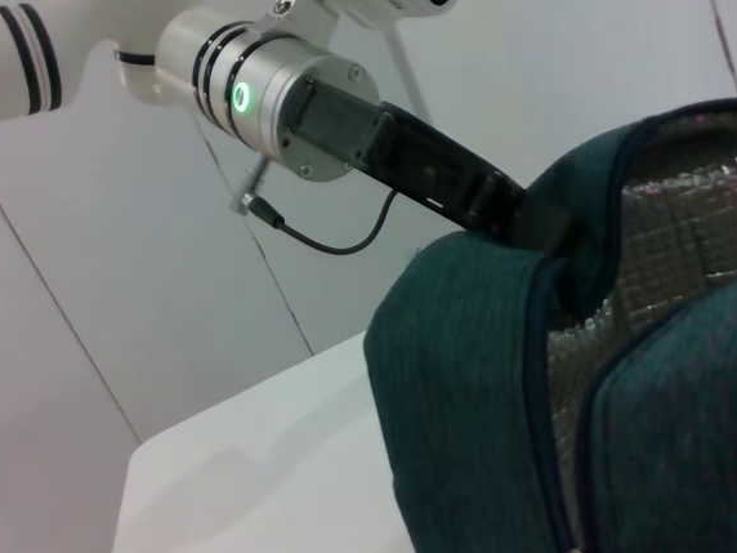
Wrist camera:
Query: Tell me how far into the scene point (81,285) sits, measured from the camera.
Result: around 129.5 cm
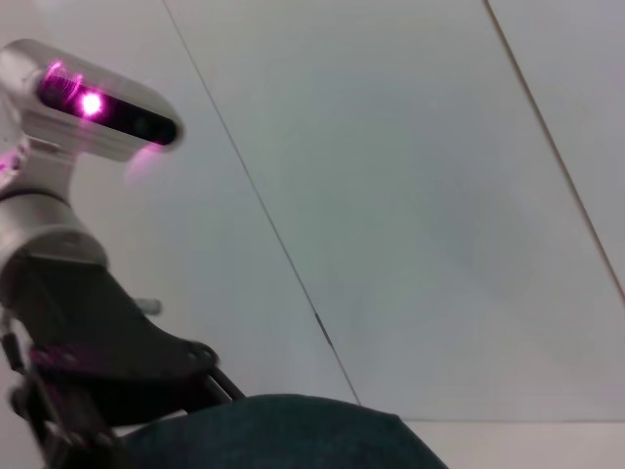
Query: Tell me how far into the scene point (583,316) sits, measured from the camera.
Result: around 45.1 cm
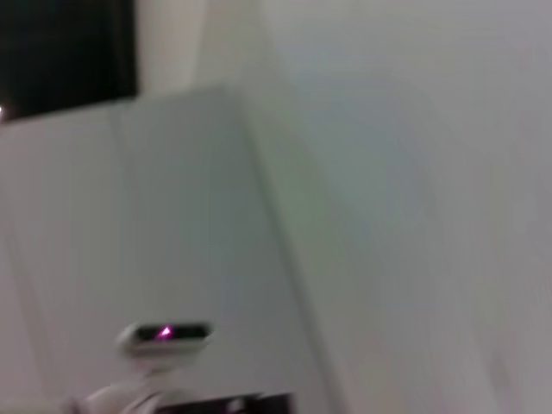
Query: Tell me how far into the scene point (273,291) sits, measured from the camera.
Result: around 98.4 cm
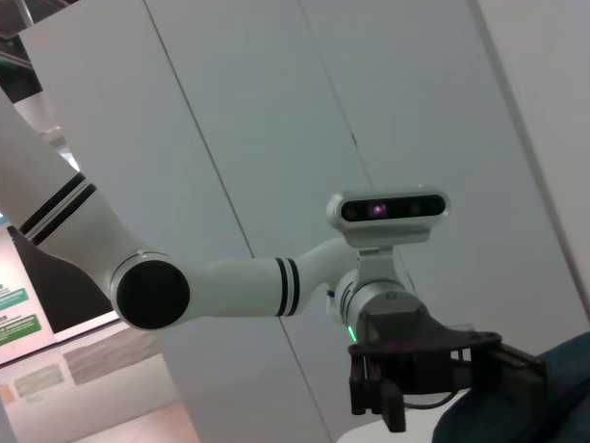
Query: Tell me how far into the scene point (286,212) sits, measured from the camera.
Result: around 144.1 cm
